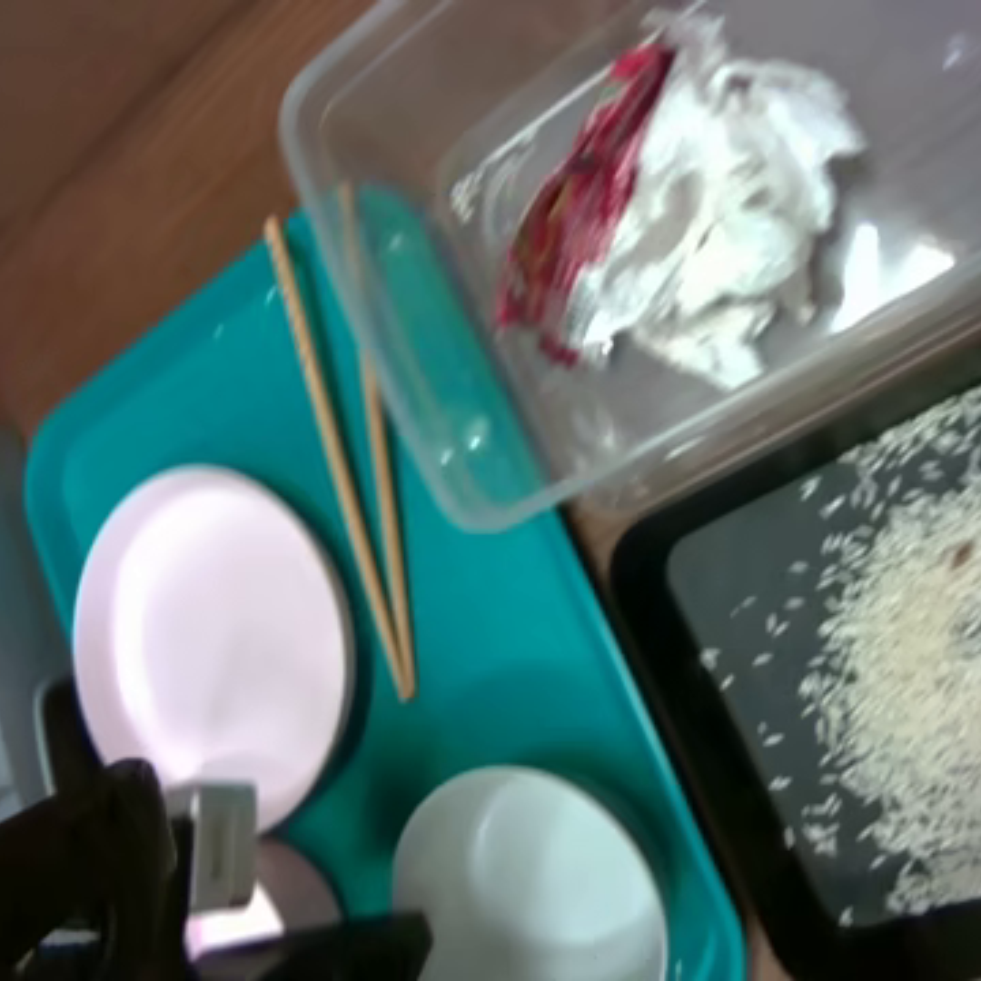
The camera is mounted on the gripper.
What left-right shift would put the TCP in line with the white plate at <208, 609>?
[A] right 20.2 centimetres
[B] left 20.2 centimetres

B

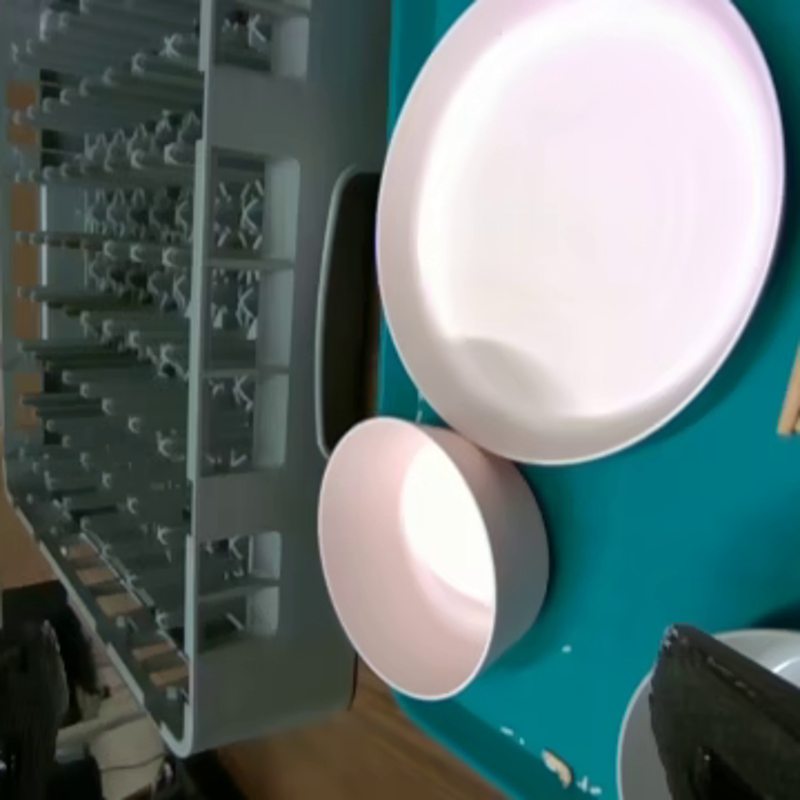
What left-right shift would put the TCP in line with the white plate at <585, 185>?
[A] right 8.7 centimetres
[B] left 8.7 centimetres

A

